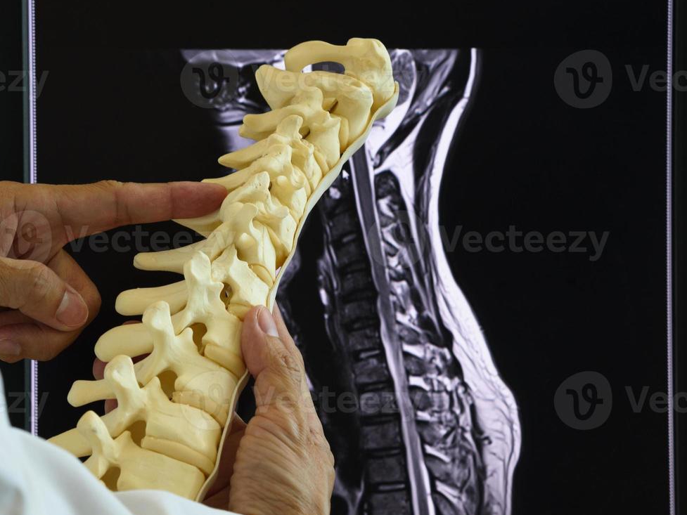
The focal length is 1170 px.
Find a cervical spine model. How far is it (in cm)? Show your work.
Pixel: (223, 277)
Edges: (109, 487), (356, 38)
Span in the image = sqrt((356 - 109)^2 + (487 - 38)^2) = 512 px
True span ≈ 21.0 cm
Depth = focal length * true span / span in the image = 1170 * 21.0 / 512 = 48.0 cm
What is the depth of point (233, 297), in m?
0.479
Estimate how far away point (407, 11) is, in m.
0.567
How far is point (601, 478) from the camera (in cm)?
56.8
